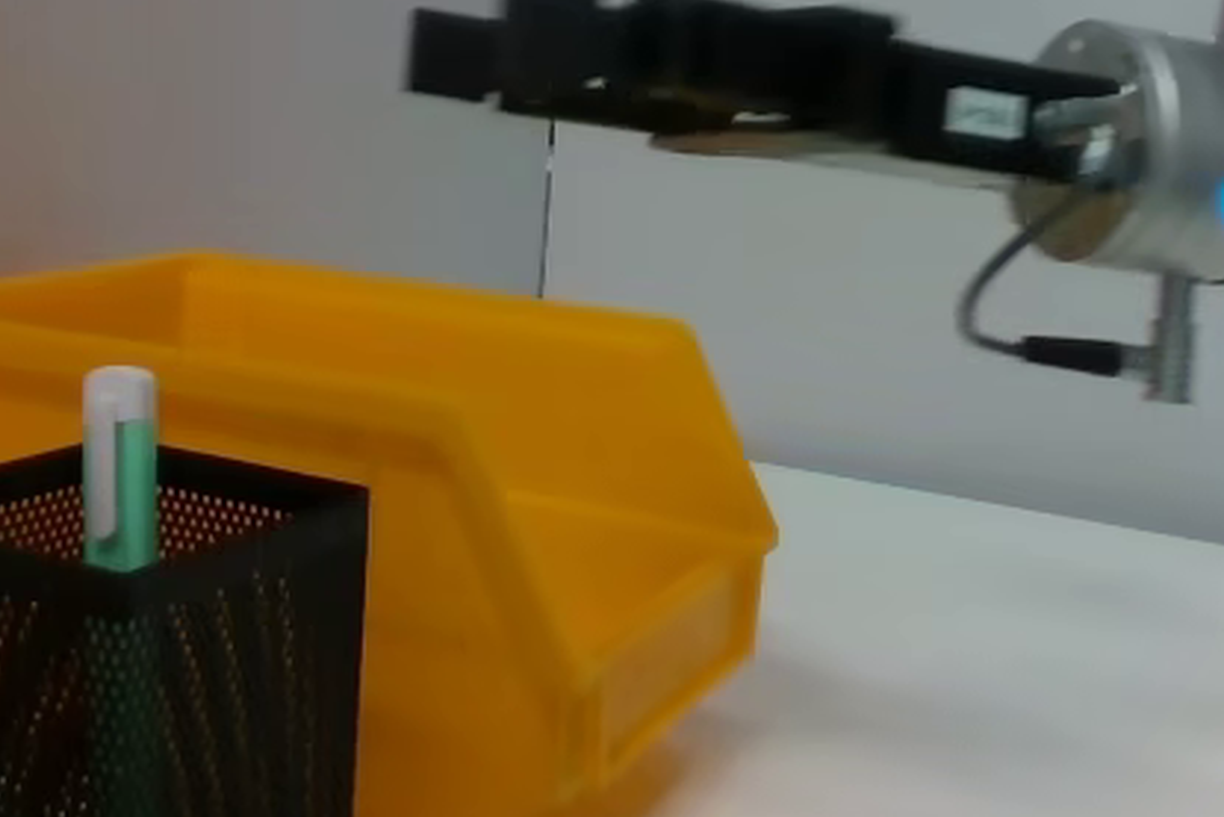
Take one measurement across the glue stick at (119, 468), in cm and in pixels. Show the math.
True size ≈ 1.5 cm
Edges: (84, 468), (157, 468)
Size in the image = 157 - 84 = 73 px
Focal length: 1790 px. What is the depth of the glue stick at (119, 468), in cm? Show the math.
Depth = focal length * true size / size in the image = 1790 * 1.5 / 73 = 36.8 cm
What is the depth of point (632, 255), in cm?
90.9
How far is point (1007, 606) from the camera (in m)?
0.682
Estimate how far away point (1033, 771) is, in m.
0.534
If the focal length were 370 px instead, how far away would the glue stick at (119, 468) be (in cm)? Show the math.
Depth = focal length * true size / size in the image = 370 * 1.5 / 73 = 7.6 cm
